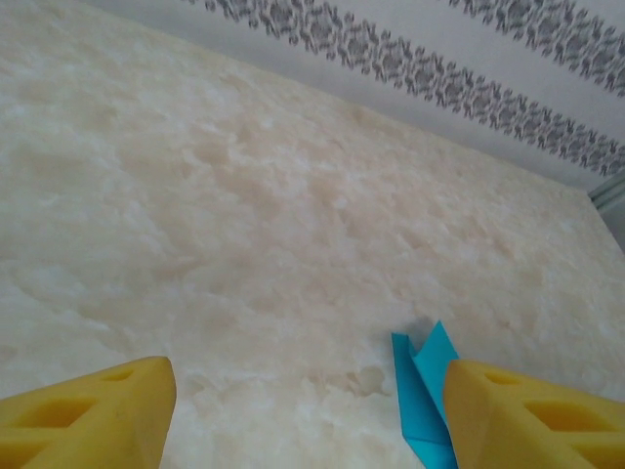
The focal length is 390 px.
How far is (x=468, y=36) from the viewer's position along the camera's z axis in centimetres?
55.4

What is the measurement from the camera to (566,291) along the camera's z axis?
1.802ft

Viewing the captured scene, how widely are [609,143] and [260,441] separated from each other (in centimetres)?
82.1

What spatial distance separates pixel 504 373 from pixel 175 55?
0.522 metres

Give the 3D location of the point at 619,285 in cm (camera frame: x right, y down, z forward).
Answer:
(51.4, 7.9, 62.3)

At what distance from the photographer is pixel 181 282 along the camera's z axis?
31.8 centimetres

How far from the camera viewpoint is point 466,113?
0.657 metres

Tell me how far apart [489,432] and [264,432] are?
241 millimetres

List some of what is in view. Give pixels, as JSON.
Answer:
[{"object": "paper", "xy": [420, 392]}]

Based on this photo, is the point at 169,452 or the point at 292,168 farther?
the point at 292,168

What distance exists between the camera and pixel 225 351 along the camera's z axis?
301 millimetres

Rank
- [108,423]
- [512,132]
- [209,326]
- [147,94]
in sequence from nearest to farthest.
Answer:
[108,423], [209,326], [147,94], [512,132]

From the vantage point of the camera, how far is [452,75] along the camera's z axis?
60.2cm

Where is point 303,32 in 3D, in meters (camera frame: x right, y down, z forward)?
(-0.004, -0.289, 0.539)

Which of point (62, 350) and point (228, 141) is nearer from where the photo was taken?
point (62, 350)

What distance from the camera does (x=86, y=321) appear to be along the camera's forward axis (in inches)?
10.70

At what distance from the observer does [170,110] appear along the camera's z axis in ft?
1.394

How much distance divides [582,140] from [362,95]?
0.442 meters
